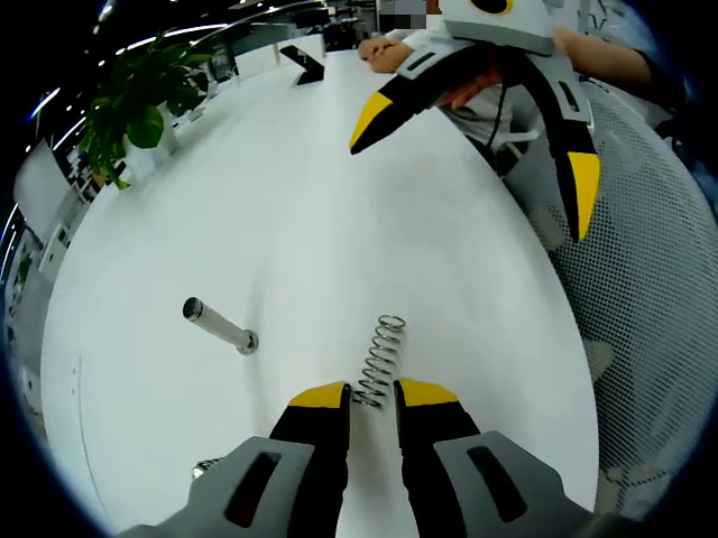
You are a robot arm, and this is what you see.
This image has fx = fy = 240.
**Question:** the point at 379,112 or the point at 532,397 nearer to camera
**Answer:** the point at 532,397

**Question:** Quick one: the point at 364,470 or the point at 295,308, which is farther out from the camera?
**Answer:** the point at 295,308

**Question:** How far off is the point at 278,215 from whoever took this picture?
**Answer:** 19.9 centimetres

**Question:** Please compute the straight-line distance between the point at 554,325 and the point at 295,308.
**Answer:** 18.5 centimetres

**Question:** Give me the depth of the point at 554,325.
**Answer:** 13.2 centimetres

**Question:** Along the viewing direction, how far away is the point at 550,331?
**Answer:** 13.0 centimetres

